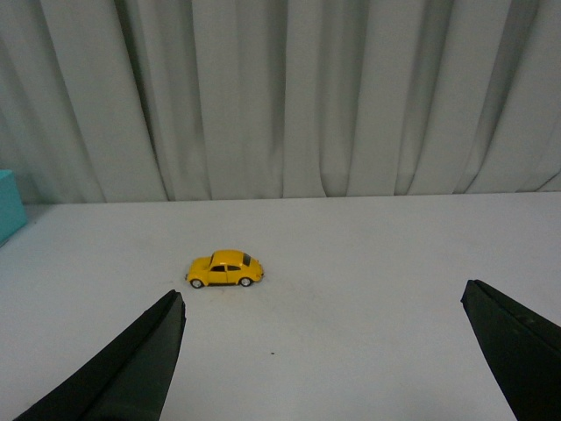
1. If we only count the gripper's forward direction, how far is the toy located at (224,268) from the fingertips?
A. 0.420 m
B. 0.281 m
B. 0.281 m
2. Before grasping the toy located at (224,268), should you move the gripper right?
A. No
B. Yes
A. No
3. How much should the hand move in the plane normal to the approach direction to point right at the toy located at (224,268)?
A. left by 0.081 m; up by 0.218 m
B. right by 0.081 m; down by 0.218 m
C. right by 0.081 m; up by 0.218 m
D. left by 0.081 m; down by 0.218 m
D. left by 0.081 m; down by 0.218 m
